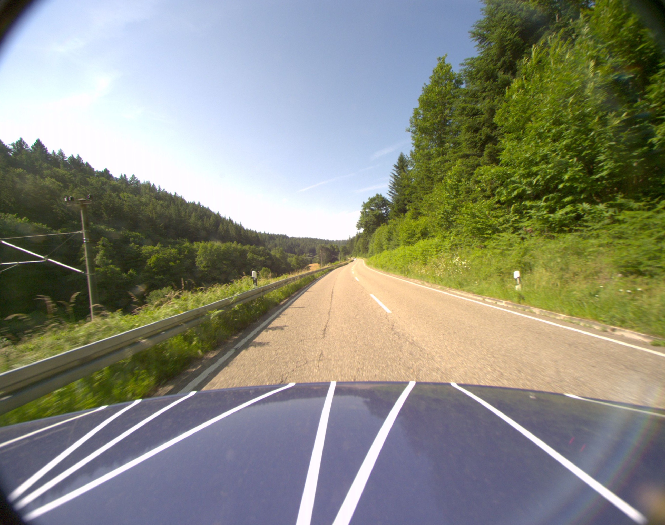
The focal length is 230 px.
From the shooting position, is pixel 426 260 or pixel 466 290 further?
pixel 426 260

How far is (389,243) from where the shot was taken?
3860cm

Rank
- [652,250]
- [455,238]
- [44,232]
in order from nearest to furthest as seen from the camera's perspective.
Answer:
[652,250] < [455,238] < [44,232]

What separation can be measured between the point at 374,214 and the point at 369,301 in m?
72.6

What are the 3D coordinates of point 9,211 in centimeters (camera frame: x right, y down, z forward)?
(-11112, -1849, 7994)

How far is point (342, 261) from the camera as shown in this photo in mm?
79616

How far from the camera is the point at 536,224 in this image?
11043 mm

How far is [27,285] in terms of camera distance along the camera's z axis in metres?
67.9

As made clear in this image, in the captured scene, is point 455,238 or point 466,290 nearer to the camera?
point 466,290

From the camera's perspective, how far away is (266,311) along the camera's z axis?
7.61 metres

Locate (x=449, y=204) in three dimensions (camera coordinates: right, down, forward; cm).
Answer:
(1030, -535, 2078)

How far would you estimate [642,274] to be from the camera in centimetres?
570

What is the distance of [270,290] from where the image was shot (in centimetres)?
930

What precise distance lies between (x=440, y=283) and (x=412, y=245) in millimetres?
13071

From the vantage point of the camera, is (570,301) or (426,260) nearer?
(570,301)

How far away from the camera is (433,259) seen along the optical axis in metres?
18.3

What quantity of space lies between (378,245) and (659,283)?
48302 mm

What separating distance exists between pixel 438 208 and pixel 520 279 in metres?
15.3

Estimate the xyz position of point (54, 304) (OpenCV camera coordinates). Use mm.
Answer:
(-88602, 12442, 74042)

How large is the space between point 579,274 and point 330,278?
17989 millimetres

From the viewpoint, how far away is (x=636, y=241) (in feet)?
19.8

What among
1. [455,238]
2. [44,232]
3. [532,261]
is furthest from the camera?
[44,232]

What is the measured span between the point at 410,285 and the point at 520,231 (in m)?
6.06
